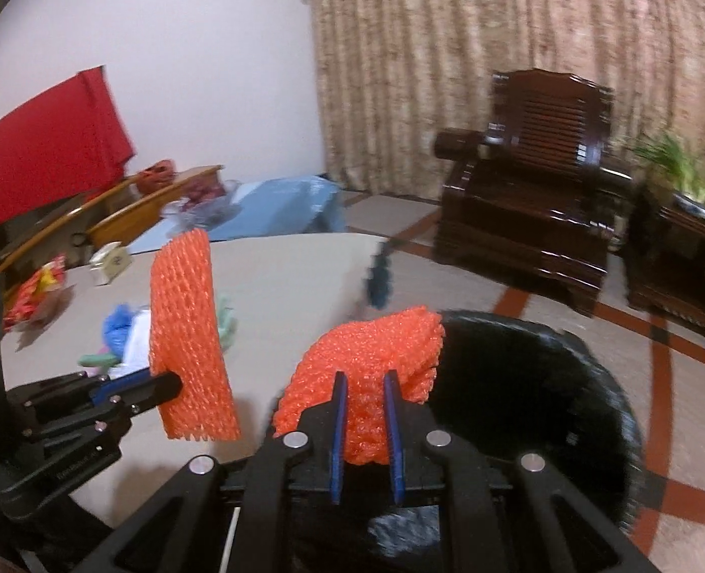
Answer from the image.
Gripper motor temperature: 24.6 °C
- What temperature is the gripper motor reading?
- The gripper motor is reading 24.6 °C.
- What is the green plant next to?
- The green plant is next to the dark wooden chair, on the right side of the scene.
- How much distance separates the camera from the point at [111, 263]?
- 652mm
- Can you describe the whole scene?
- A robot's black grippers are in the foreground, with orange foam netting held in one and more of it at the other, in front of a black bin. A light-coloured table with assorted items stands on the left. Behind are a dark wooden chair, a plant, a patterned curtain and a tiled floor with reddish-brown lines.
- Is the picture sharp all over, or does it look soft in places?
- It looks soft in places, with slightly blurred and smeared detail in the background.
